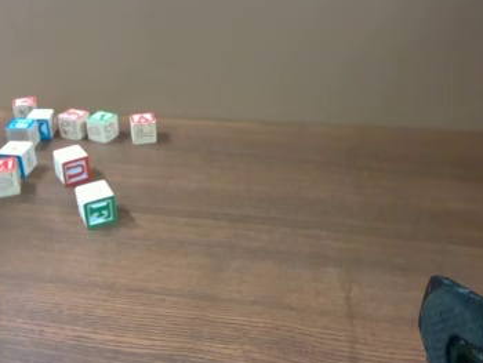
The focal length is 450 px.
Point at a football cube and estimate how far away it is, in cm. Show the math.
Position in the image: (69, 156)
Endpoints: (55, 170), (88, 161)
Apparent size = sqrt((88 - 55)^2 + (170 - 161)^2) = 34 px
Real size ≈ 3.6 cm
Depth = focal length * real size / apparent size = 450 * 3.6 / 34 = 47.6 cm
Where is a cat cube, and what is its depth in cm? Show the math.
Position in the image: (97, 209)
Endpoints: (91, 182), (101, 225)
Apparent size = sqrt((101 - 91)^2 + (225 - 182)^2) = 44 px
Real size ≈ 4.1 cm
Depth = focal length * real size / apparent size = 450 * 4.1 / 44 = 41.9 cm
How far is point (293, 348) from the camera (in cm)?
29.8
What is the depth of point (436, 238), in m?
0.400
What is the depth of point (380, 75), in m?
0.586
